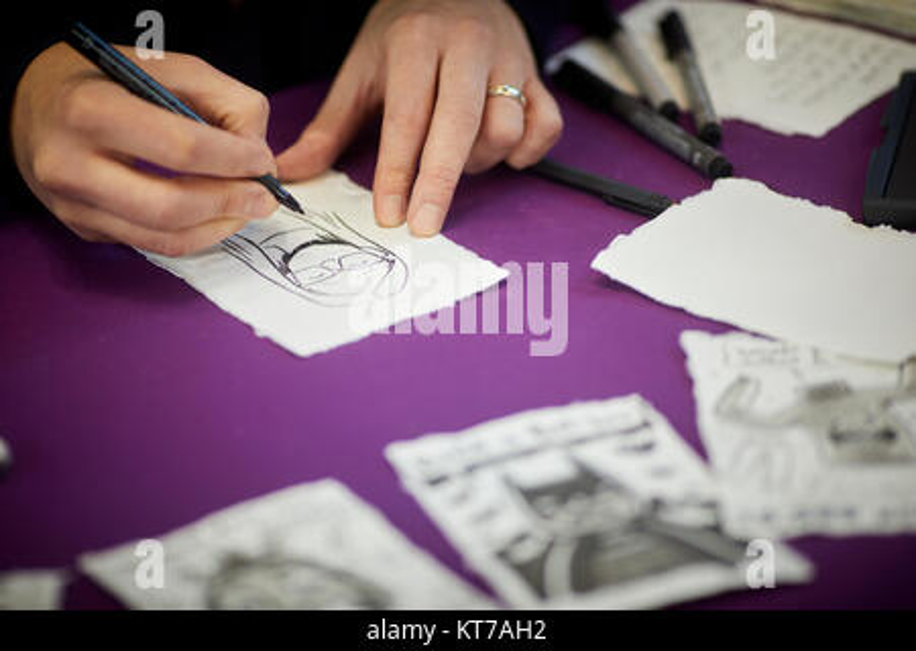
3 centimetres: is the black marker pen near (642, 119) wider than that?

No.

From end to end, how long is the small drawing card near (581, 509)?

14.3 centimetres.

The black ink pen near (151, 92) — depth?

52.7 centimetres.

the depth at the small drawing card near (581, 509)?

45.1 centimetres.

